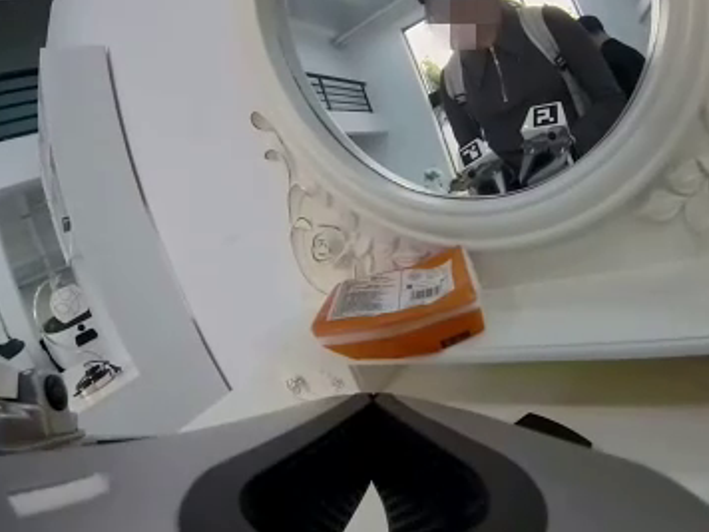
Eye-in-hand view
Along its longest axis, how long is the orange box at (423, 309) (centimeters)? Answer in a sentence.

Measured along its longest side, the orange box at (423, 309) is about 14.7 cm.

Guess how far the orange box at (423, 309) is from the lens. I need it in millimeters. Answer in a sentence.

From the viewpoint of this photo, the orange box at (423, 309) is 244 mm away.

